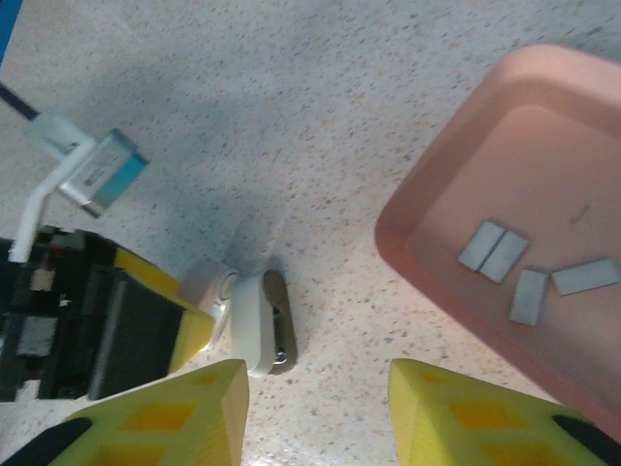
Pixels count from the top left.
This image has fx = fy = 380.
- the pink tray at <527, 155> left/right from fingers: 118 millimetres to the right.
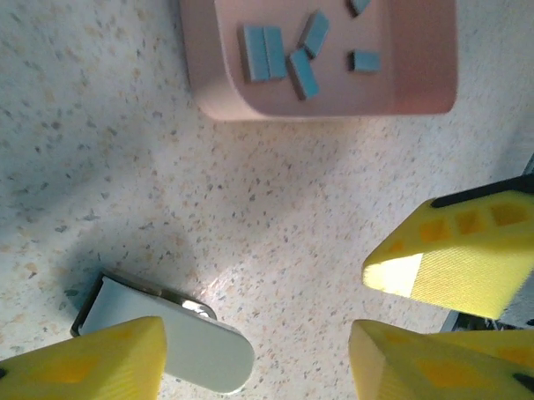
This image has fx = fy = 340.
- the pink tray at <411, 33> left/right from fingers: 108 millimetres to the right.
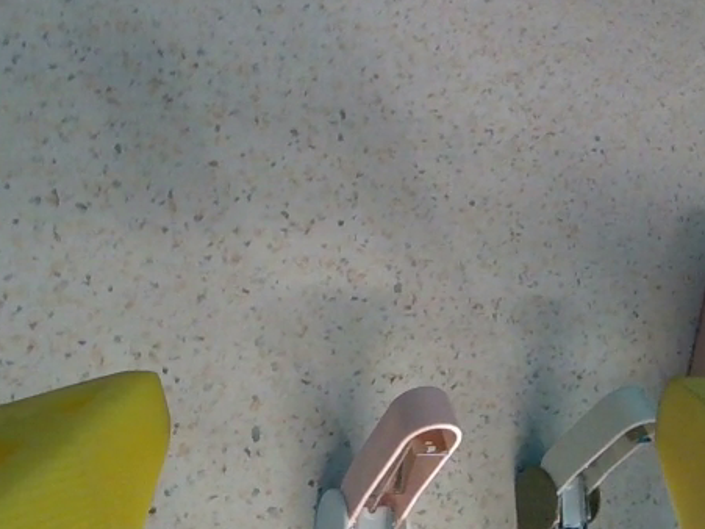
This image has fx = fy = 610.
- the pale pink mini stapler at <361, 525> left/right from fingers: 17 millimetres to the left.
